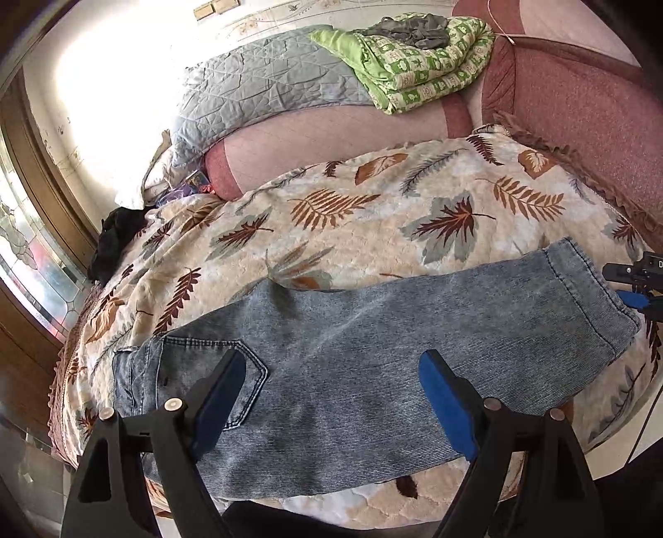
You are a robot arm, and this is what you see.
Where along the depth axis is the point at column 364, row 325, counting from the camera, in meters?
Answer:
0.240 meters
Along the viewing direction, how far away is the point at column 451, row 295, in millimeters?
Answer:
243 millimeters
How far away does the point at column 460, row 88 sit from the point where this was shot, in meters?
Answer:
0.459 meters
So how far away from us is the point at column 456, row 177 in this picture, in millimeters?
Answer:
404 millimeters
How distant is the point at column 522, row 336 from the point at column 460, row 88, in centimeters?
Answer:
66.0 centimeters
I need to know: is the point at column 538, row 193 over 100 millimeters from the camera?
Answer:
yes
